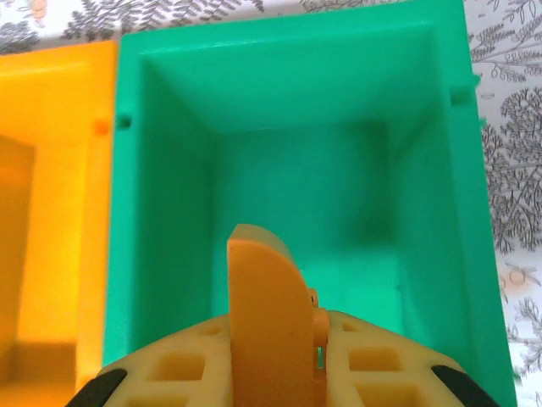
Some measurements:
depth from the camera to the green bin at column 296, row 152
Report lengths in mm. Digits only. 181
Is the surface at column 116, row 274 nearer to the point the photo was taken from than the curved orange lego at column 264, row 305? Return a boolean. false
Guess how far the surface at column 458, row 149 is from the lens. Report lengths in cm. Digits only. 9.7
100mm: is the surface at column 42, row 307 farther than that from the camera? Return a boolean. true
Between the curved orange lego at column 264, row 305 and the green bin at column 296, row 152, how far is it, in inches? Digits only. 5.0
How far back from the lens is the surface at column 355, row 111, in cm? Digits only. 16.1
